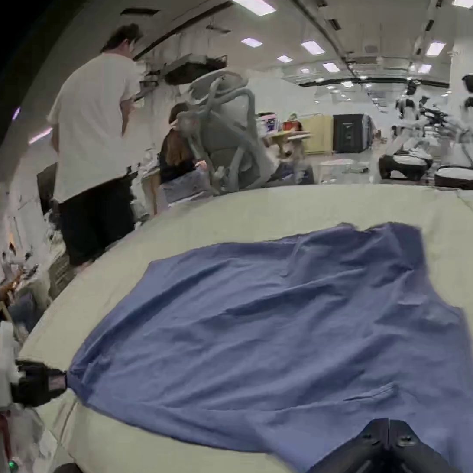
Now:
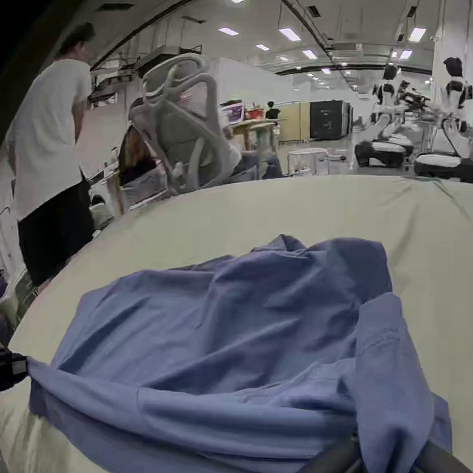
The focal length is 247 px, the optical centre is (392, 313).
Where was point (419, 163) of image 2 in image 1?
[439, 176]
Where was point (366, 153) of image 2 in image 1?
[388, 166]
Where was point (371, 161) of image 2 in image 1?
[393, 173]
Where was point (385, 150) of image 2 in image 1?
[407, 163]
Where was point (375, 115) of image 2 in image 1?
[396, 129]
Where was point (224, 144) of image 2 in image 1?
[262, 152]
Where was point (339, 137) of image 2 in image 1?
[360, 149]
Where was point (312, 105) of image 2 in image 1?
[335, 118]
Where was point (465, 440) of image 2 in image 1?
out of view
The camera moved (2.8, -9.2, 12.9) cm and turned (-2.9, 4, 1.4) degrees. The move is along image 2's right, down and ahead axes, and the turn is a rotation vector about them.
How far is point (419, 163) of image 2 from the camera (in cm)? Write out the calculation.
Match in image 1: (439, 176)
Lens distortion: too large to triangulate
Estimated depth ≈ 238.1 cm
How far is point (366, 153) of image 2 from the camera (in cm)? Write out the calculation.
Match in image 1: (388, 166)
Lens distortion: too large to triangulate
Estimated depth ≈ 291.5 cm
